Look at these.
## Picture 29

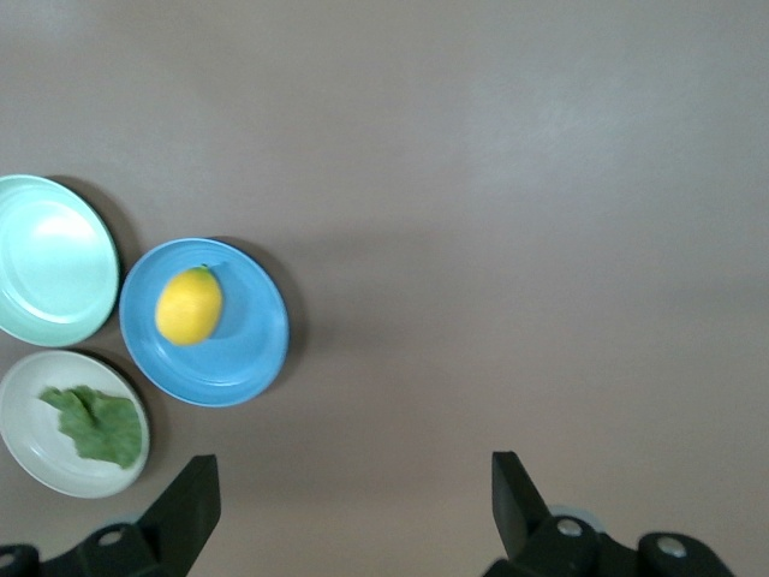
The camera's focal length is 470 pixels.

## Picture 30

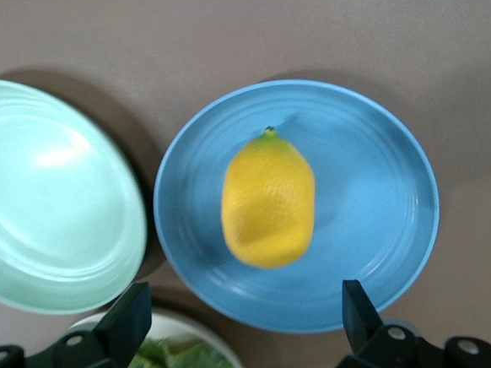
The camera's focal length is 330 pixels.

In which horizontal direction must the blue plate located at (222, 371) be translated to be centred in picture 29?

right

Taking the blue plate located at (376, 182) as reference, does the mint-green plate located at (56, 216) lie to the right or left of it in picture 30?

left

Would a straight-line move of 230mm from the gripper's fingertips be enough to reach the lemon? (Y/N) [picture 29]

N

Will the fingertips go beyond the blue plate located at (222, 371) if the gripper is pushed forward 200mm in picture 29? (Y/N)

N

